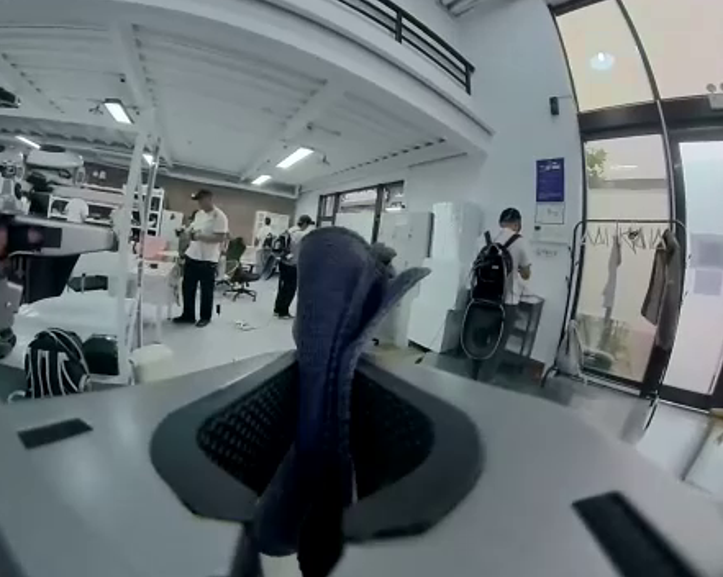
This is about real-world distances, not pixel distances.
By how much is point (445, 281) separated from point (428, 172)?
1.631m

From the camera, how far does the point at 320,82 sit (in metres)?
1.836

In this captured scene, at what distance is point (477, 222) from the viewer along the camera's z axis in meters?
2.650

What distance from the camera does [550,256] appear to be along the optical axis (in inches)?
84.68

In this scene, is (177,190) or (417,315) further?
(177,190)

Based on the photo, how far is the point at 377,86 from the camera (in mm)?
1527

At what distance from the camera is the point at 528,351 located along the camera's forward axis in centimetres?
231.8

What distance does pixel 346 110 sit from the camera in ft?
7.666

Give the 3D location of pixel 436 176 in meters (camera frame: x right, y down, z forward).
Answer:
(1.066, -1.480, 3.130)

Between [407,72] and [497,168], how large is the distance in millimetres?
1486

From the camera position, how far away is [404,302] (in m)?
3.132

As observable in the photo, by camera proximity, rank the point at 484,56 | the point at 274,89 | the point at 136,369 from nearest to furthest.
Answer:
the point at 136,369, the point at 274,89, the point at 484,56

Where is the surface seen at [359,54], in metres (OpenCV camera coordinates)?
(0.050, -1.722, 1.362)

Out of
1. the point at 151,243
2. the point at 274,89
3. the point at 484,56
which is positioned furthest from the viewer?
the point at 151,243

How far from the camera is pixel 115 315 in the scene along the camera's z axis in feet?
3.791

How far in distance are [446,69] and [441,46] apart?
32.5 centimetres

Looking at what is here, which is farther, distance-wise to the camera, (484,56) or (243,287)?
(243,287)

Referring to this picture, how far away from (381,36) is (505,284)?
7.081 ft

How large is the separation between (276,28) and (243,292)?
4.188m

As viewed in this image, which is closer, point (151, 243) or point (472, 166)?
point (472, 166)

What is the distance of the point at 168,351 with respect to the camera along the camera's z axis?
1467mm

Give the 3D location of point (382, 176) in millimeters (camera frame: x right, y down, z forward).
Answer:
(403, -1885, 3955)

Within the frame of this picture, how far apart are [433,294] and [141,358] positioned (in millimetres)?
2663
